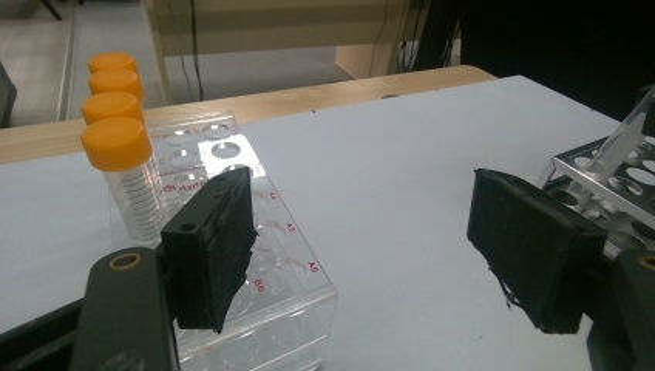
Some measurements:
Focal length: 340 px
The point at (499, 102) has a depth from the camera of 47 centimetres.
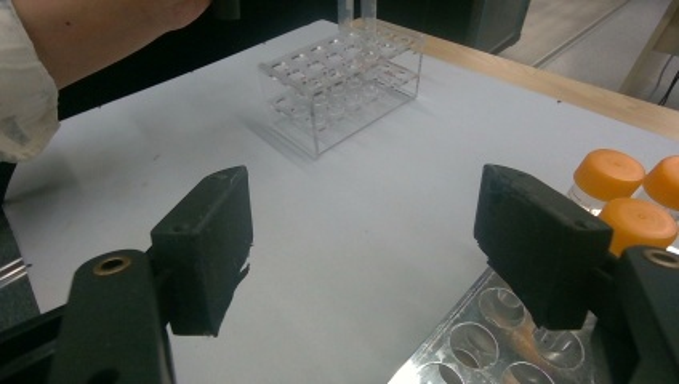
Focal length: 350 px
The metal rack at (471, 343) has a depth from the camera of 14 centimetres.
